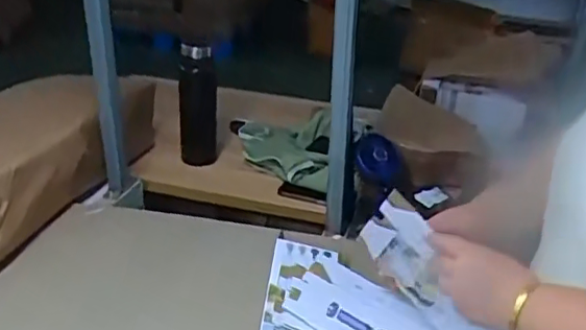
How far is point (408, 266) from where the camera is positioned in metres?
0.780

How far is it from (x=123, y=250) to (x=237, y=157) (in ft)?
1.167

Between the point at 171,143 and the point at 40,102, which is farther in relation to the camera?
the point at 171,143

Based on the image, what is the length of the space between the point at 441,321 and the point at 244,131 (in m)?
0.800

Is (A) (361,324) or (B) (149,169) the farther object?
(B) (149,169)

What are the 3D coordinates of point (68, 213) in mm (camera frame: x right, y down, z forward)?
(-399, 86, 1078)

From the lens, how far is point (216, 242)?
1059 millimetres

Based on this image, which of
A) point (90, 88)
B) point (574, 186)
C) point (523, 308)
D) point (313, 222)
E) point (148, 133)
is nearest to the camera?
point (523, 308)

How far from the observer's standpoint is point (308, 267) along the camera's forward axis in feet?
2.760

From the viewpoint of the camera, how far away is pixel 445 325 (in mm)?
783

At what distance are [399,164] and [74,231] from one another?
1.910 ft

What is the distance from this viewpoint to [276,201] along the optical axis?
3.958 ft

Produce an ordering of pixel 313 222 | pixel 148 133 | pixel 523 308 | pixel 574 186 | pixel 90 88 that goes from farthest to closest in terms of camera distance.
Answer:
1. pixel 148 133
2. pixel 313 222
3. pixel 90 88
4. pixel 574 186
5. pixel 523 308

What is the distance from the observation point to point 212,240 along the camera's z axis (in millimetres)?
1059

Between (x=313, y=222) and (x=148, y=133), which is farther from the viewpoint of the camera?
(x=148, y=133)

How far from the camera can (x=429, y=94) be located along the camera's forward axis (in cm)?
135.8

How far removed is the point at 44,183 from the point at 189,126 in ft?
1.148

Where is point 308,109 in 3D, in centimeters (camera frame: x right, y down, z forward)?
(3.8, -13.9, 151.6)

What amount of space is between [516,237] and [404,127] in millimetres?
525

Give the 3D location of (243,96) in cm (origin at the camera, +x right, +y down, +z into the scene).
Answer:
(-13.2, -18.2, 161.8)

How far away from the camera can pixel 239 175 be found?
129.5 centimetres

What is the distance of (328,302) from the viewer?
2.581 ft

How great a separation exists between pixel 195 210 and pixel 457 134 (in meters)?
0.575
